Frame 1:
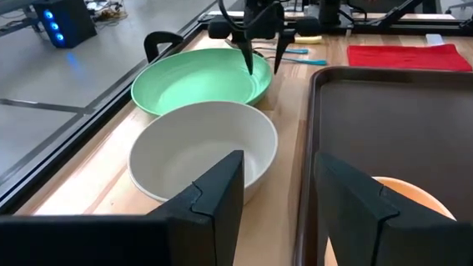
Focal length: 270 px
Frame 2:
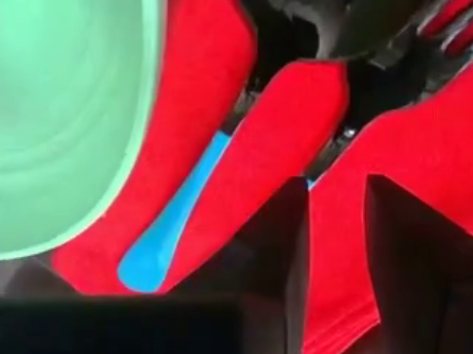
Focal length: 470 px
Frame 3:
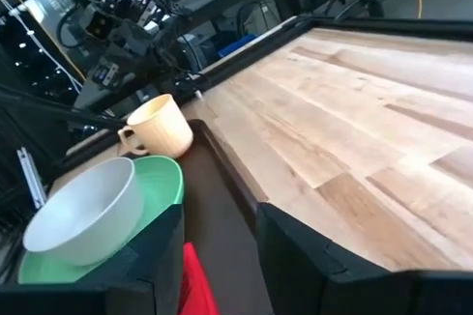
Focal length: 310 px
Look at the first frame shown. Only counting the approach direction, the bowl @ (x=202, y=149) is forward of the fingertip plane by 9.9 inches.
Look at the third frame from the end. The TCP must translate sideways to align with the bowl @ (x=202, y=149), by 3.6 inches to the left.
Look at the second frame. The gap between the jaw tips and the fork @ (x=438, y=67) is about 1.5 inches.
